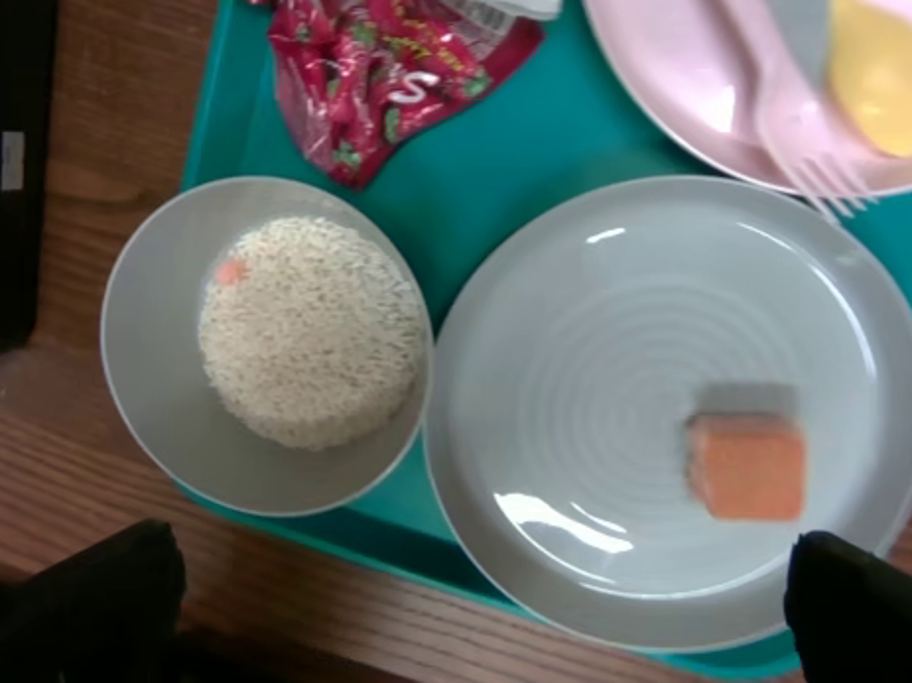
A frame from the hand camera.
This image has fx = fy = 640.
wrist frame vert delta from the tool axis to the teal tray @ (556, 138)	up 31 mm
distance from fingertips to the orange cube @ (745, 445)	167 mm
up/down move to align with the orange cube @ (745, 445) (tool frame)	down 68 mm
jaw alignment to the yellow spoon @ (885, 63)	right 137 mm, then up 59 mm
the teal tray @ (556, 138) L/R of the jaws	right
